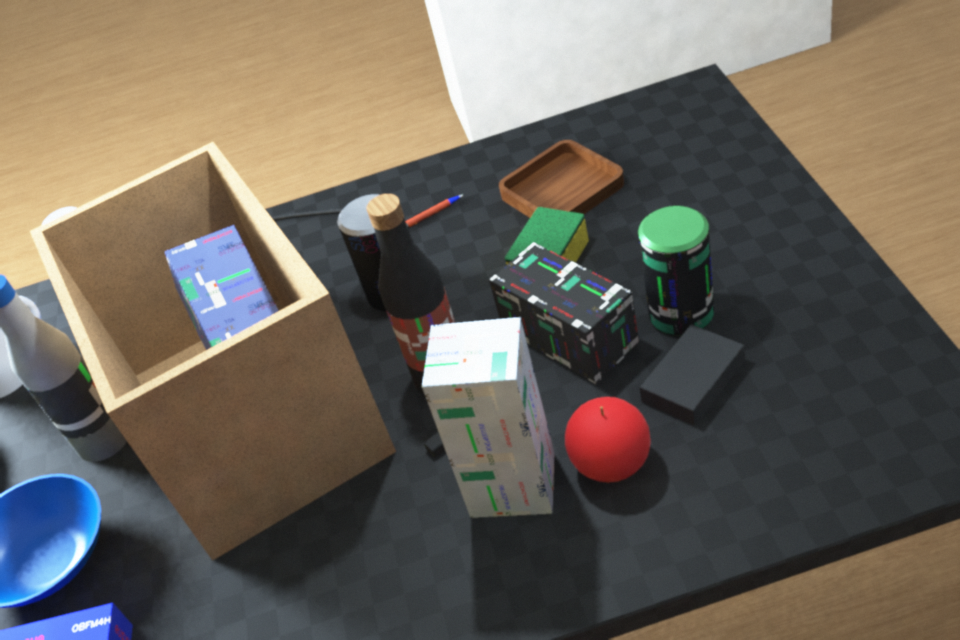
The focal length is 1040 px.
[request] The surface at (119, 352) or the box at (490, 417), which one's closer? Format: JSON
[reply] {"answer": "box at (490, 417)"}
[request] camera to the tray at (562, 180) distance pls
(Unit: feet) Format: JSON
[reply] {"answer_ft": 4.2}
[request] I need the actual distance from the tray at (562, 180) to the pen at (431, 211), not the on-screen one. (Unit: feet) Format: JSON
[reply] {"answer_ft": 0.5}
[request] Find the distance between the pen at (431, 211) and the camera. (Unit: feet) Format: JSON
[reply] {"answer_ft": 4.2}
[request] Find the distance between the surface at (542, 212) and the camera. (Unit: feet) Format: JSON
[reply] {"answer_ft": 3.9}
